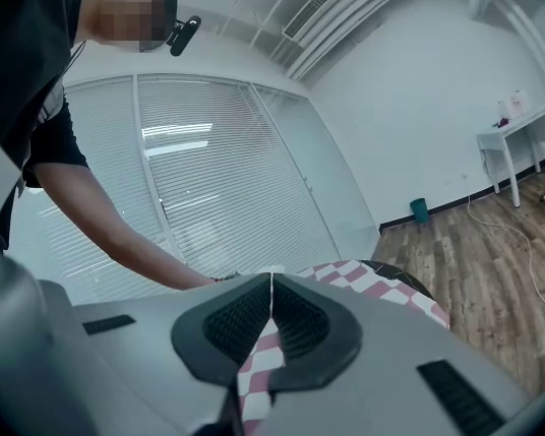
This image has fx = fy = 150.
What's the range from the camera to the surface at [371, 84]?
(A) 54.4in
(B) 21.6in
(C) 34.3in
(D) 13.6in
(A)
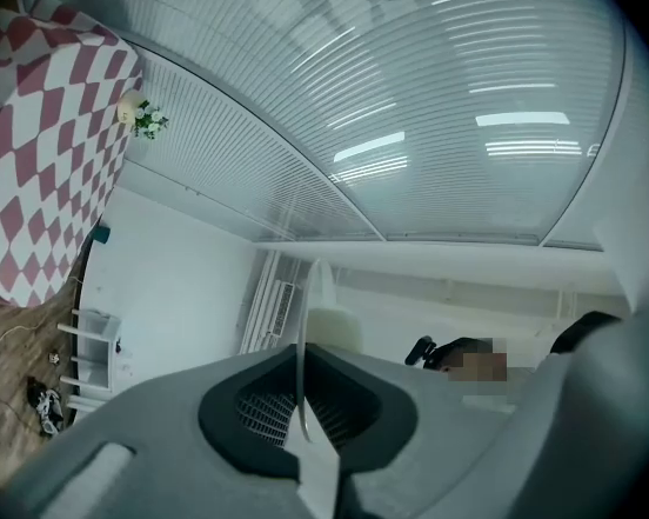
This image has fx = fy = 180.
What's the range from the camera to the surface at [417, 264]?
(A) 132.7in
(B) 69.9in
(B)
